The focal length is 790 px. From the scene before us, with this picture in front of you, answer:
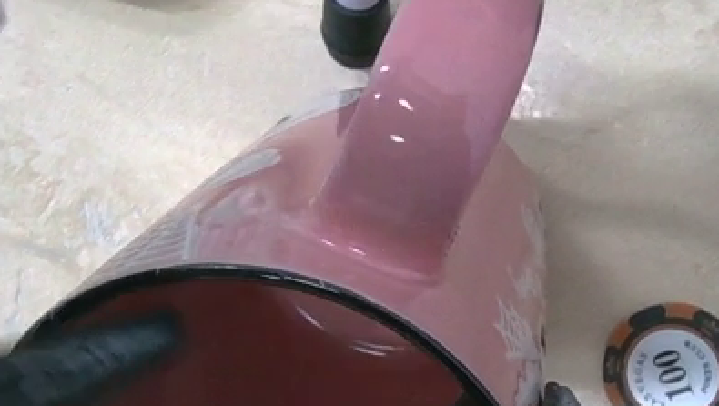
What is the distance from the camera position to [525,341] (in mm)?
131

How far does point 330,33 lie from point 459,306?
0.440 ft

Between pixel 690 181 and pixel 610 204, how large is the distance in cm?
2.3

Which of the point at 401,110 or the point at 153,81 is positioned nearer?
the point at 401,110

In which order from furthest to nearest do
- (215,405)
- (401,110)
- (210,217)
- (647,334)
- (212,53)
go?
(212,53), (647,334), (215,405), (210,217), (401,110)

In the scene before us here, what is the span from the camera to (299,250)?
0.368 ft

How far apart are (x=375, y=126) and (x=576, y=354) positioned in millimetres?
142

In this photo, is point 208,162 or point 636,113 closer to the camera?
point 636,113

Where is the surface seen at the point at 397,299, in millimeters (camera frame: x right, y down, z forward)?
(5, 13, 110)

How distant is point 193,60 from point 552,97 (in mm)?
122

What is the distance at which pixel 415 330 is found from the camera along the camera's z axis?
0.351ft

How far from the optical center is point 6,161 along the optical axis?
324 millimetres

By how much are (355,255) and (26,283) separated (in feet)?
0.796

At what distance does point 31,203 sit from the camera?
319 millimetres

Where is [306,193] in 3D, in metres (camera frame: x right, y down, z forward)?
(-0.008, -0.001, 0.129)

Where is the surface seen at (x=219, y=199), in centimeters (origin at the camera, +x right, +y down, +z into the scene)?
(-2.1, 0.0, 13.3)

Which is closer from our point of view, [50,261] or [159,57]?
[159,57]

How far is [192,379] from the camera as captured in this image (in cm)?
15.5

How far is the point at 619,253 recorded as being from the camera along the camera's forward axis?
0.699 feet

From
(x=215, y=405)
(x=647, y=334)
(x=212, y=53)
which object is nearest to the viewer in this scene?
(x=215, y=405)

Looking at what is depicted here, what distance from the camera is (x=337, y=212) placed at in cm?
11.0

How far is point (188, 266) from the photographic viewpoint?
10.9cm

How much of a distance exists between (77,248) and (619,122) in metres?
0.200
